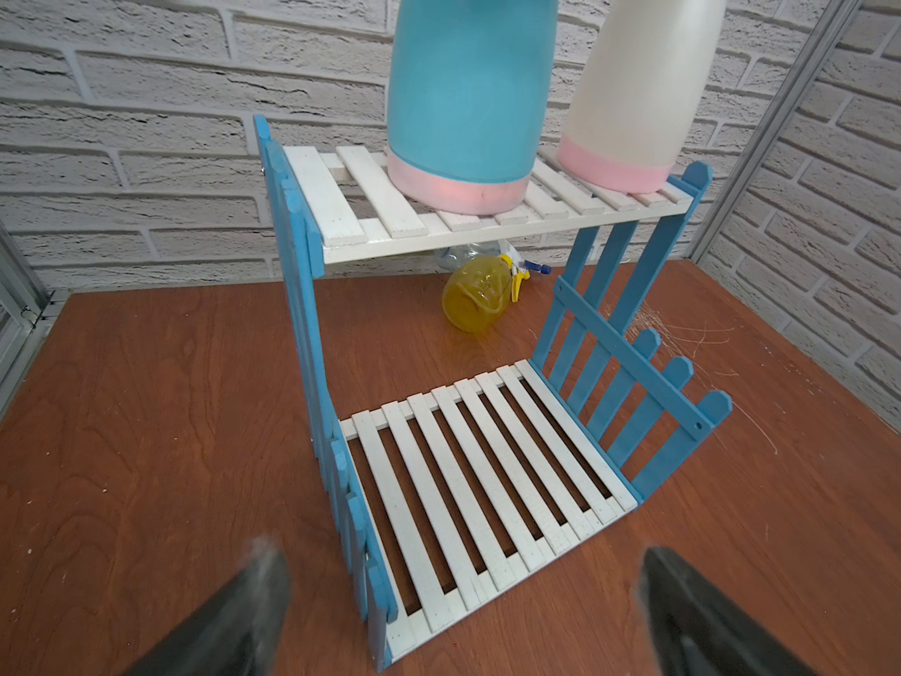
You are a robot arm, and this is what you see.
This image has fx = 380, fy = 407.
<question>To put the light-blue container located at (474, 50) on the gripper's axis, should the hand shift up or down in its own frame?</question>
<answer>Up</answer>
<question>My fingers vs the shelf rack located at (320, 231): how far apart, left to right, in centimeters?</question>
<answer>Left by 6.6 cm</answer>
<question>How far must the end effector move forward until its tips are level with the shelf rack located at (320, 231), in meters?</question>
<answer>0.112 m</answer>
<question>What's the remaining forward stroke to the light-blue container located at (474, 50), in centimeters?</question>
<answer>12.9 cm</answer>
